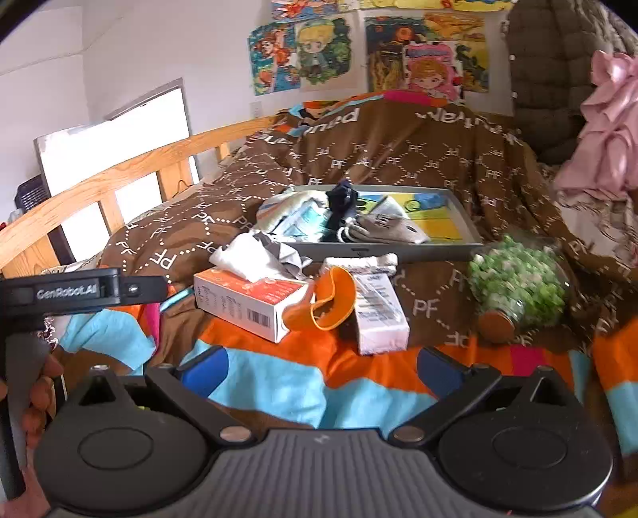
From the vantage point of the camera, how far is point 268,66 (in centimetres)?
114.7

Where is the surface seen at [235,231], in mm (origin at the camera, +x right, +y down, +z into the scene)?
(-145, -75, 468)

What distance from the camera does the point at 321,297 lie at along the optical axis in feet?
1.12

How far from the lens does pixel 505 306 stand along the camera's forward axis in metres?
0.28

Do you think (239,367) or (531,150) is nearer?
(239,367)

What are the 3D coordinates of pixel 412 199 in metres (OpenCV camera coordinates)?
(0.190, -0.166, 0.599)

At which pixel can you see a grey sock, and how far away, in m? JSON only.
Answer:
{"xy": [383, 231], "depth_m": 0.421}

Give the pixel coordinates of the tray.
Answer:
(459, 243)

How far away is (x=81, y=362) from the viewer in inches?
9.58

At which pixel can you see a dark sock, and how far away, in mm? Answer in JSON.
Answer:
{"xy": [341, 199], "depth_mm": 444}

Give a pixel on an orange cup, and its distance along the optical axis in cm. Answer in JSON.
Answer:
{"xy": [331, 299], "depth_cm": 34.1}

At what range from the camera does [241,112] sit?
133.0 centimetres

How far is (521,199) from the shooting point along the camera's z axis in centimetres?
52.6

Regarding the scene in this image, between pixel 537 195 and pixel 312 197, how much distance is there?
19.55 inches

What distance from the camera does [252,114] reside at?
1.32 meters

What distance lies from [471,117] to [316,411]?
87.5 centimetres

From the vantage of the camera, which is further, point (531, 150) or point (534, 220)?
point (531, 150)

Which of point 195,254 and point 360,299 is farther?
point 195,254

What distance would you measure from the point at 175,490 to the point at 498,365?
0.30 meters

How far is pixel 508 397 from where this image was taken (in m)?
0.07

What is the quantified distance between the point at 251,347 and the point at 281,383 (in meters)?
0.06

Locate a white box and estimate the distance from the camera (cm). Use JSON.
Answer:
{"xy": [379, 315], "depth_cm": 31.4}

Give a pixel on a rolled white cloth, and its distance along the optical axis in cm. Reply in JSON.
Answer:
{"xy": [359, 263], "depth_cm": 36.4}
